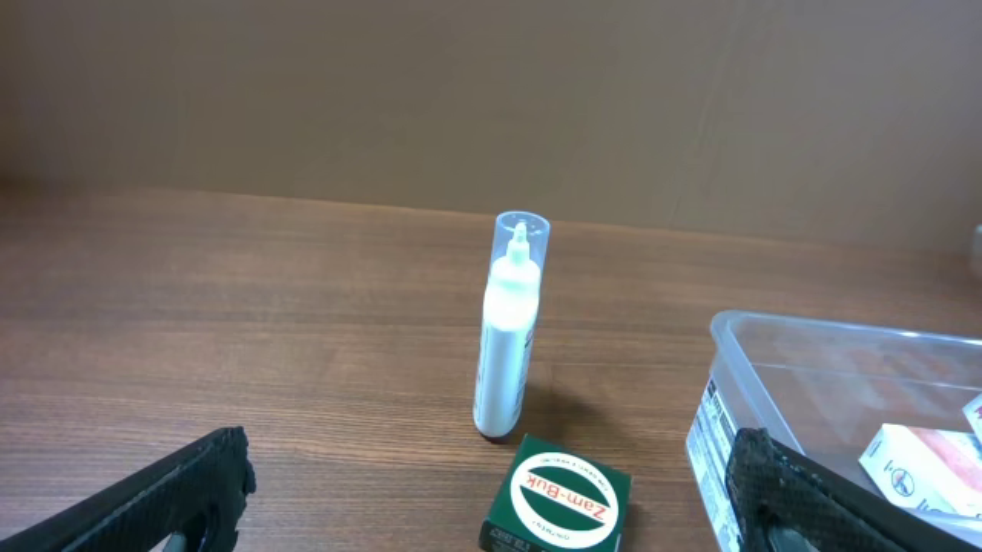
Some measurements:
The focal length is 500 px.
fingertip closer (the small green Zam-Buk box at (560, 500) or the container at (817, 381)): the small green Zam-Buk box
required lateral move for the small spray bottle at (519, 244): right
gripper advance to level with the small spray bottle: 18.0 centimeters
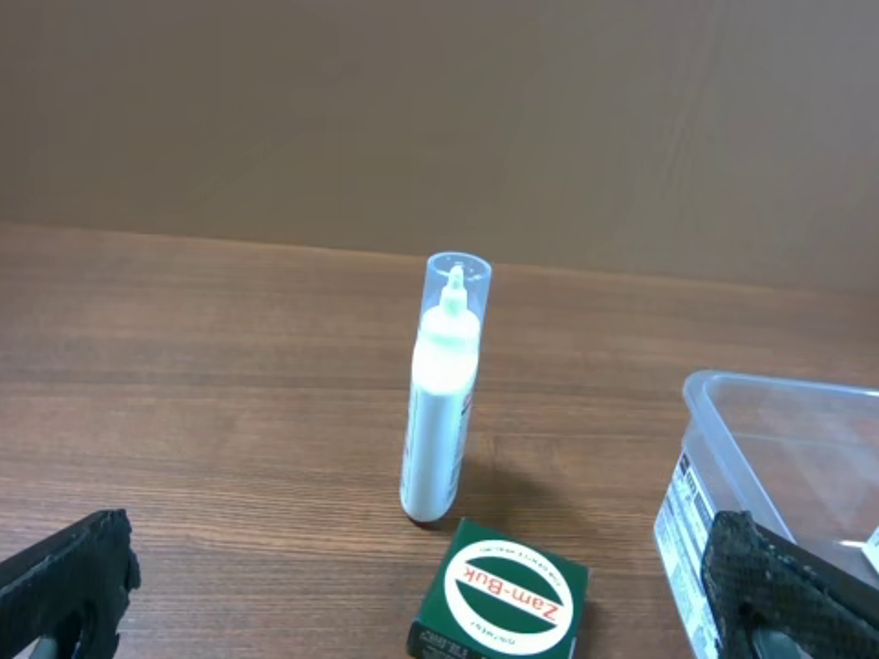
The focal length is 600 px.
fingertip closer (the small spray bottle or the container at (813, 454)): the small spray bottle
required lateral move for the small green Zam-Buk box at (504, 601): right
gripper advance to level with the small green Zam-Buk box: 10.7 centimeters
